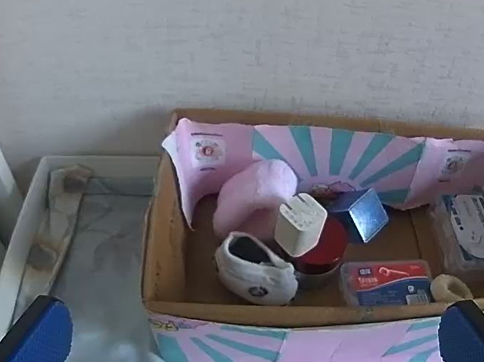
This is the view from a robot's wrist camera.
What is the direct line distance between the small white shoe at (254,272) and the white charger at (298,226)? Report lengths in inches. 1.9 inches
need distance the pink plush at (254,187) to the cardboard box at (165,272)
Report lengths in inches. 4.0 inches
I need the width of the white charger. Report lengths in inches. 1.4 inches
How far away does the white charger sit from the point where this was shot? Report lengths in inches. 13.0 inches
